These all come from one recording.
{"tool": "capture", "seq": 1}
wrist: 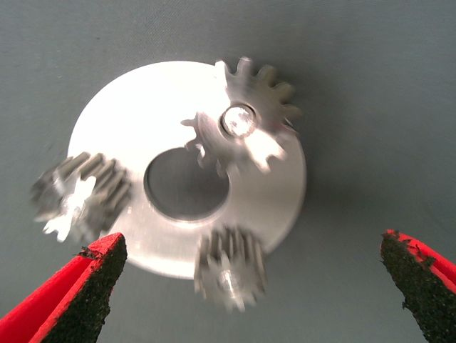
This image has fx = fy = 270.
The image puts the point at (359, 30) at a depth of 13.3 cm.
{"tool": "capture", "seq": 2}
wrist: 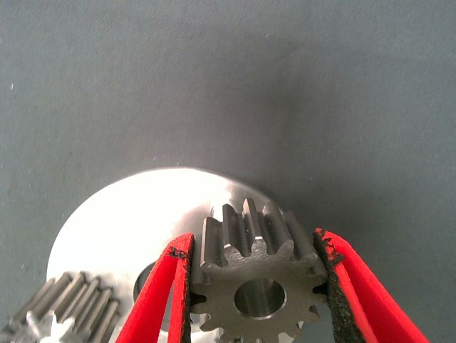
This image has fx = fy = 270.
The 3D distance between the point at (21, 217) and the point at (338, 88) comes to 17.0 cm.
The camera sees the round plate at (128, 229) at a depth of 13.5 cm.
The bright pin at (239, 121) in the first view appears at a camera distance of 13.7 cm.
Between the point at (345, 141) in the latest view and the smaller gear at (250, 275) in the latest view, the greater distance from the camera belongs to the point at (345, 141) in the latest view.
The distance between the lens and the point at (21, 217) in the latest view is 13.7 cm.
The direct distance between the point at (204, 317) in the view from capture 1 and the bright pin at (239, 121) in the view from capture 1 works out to 15.2 cm.
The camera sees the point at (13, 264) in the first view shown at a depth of 18.6 cm.
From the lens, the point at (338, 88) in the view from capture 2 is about 13.0 cm away.
